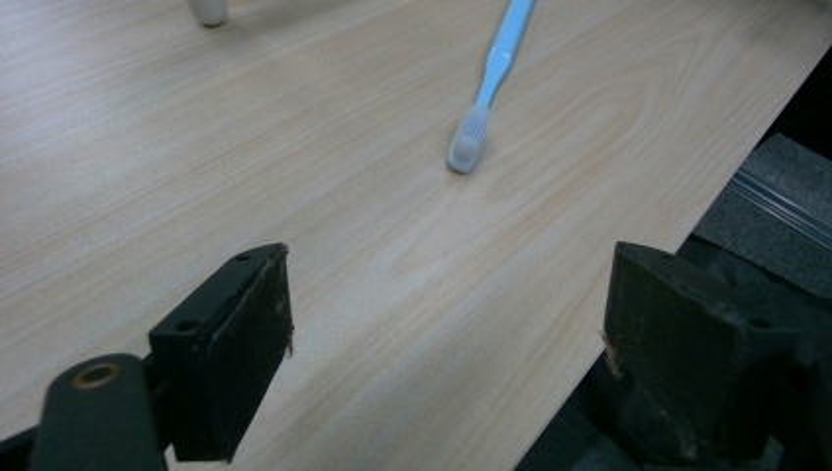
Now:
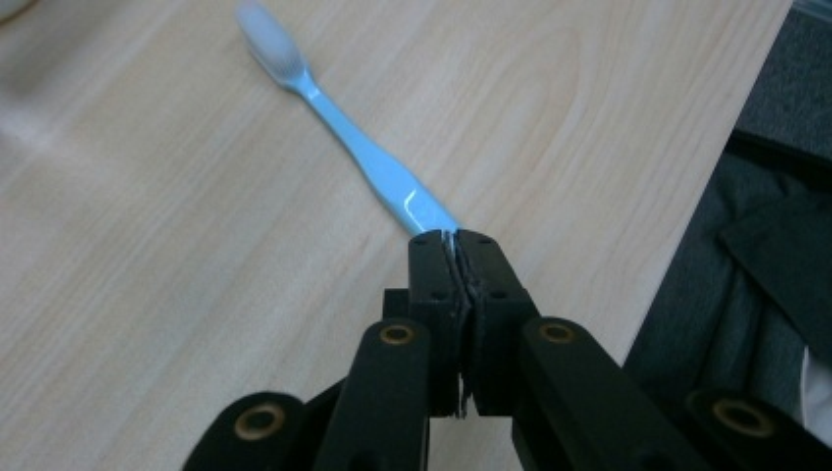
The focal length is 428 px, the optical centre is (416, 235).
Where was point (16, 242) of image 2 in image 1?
[253, 93]
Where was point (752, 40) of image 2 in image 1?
[756, 120]
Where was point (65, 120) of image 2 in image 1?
[302, 44]
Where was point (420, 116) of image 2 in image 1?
[537, 100]
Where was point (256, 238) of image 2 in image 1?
[418, 131]
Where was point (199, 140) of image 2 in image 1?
[388, 75]
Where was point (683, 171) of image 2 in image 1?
[711, 172]
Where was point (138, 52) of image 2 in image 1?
[357, 25]
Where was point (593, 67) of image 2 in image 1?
[652, 106]
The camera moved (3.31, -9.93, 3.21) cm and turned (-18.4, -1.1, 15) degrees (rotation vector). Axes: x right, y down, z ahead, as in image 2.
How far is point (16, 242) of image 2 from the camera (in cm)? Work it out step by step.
In image 1: (253, 93)
Lens distortion: small
Corrected for the turn = (253, 93) rotated by (18.4, 1.1, -15) degrees = (182, -22)
Parallax in y = -22 - 242 = -264 px
Pixels from centre = -22 - 235 = -257 px
Depth = (focal length · move down - pixels from centre · move ahead) / parallax = (428 · (-9.93) - (-257) · 3.21) / (-264) = (-4250.04 - (-824.97)) / (-264) = -3425.07 / (-264) = 13.0 cm
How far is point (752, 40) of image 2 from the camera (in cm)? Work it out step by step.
In image 1: (756, 120)
Lens distortion: small
Corrected for the turn = (756, 120) rotated by (18.4, 1.1, -15) degrees = (769, -163)
Parallax in y = -163 - 40 = -203 px
Pixels from centre = -163 - 235 = -398 px
Depth = (focal length · move down - pixels from centre · move ahead) / parallax = (428 · (-9.93) - (-398) · 3.21) / (-203) = (-4250.04 - (-1277.58)) / (-203) = -2972.46 / (-203) = 14.6 cm
